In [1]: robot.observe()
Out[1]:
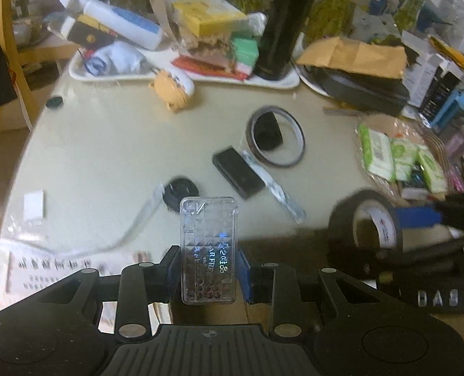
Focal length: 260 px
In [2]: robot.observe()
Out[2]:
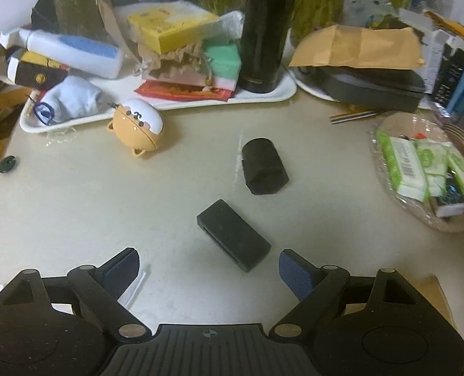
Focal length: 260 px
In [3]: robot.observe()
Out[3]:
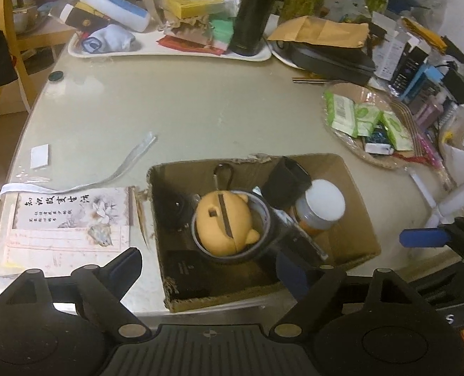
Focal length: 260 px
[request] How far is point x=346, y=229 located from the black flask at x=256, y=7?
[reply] 42.4 cm
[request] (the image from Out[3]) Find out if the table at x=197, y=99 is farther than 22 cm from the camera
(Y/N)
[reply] Y
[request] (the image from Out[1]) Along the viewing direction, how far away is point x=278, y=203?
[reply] 32.4 cm
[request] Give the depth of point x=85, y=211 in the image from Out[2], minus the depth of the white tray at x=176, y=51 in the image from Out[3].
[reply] -21.2 cm
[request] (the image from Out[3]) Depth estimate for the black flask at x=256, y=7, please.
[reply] 42.0 cm
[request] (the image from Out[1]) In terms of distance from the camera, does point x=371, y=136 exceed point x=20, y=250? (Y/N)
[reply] Y
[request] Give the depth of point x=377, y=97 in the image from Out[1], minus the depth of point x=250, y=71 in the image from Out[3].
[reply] -6.4 cm
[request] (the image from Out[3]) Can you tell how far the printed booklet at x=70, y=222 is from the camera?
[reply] 26.1 cm
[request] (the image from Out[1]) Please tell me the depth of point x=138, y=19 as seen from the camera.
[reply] 39.7 cm
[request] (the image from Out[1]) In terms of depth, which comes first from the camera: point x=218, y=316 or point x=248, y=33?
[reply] point x=218, y=316
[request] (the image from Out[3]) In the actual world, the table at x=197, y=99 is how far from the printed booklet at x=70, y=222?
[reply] 27.3 cm
